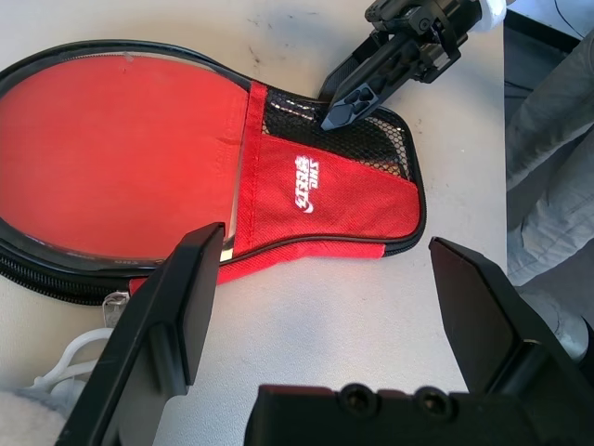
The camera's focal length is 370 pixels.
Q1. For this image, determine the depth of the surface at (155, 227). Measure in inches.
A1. Depth: 8.5 inches.

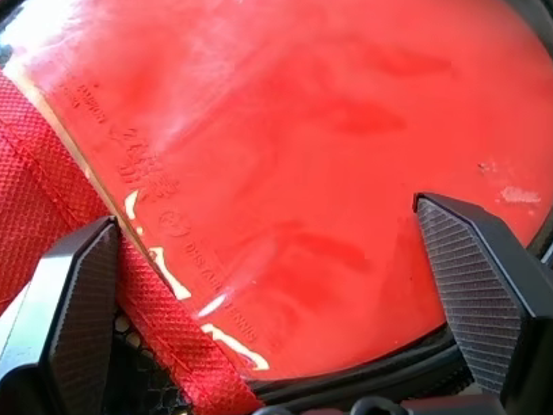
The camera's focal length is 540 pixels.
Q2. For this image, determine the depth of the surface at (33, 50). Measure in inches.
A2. Depth: 5.4 inches.

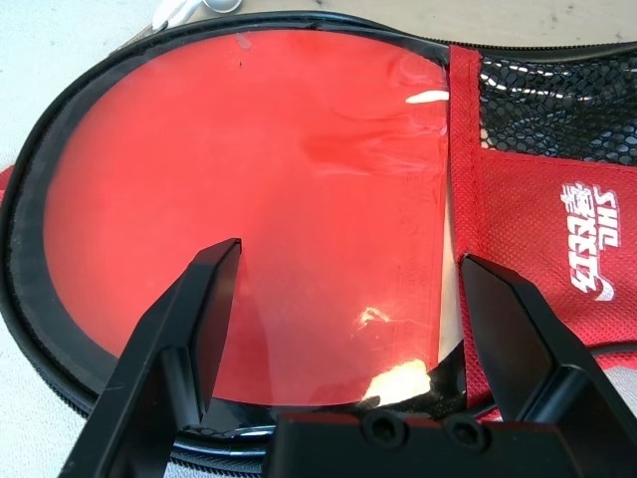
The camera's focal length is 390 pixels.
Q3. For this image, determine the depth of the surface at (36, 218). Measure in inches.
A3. Depth: 5.6 inches.

